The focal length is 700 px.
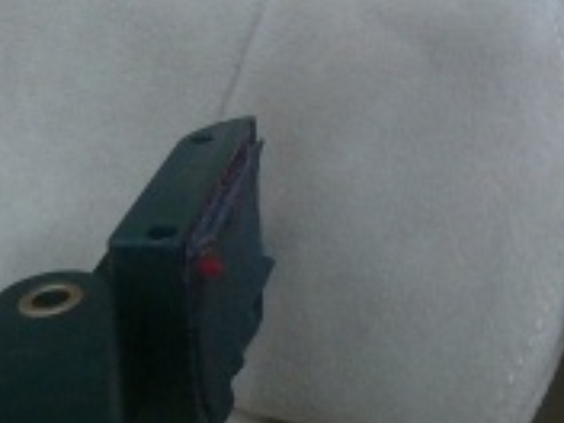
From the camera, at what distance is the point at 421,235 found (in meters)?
0.098

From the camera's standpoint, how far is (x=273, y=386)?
94mm

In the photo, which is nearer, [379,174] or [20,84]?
[379,174]

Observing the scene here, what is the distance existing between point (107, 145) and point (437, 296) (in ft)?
0.194

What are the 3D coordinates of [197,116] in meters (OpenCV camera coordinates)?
(-0.014, -0.016, 0.117)

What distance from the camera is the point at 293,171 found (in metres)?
0.107

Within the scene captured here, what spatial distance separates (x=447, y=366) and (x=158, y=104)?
6.4cm

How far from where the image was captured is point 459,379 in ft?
0.294

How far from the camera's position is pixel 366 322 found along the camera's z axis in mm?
95

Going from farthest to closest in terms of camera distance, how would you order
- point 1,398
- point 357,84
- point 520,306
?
point 357,84
point 520,306
point 1,398

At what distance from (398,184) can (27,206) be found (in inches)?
2.27

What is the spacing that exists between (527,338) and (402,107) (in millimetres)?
40

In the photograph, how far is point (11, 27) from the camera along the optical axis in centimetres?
12.8

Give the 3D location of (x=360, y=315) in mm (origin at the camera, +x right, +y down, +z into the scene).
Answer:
(11, 14, 96)

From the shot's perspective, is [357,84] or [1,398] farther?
[357,84]

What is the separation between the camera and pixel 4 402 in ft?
0.189

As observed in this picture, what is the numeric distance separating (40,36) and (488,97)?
0.260ft

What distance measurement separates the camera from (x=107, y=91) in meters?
0.122

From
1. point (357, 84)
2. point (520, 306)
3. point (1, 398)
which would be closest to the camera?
point (1, 398)

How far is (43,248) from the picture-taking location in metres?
0.110

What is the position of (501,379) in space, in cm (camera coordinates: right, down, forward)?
(2.8, 2.1, 8.8)

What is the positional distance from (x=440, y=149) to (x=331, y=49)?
0.028 meters
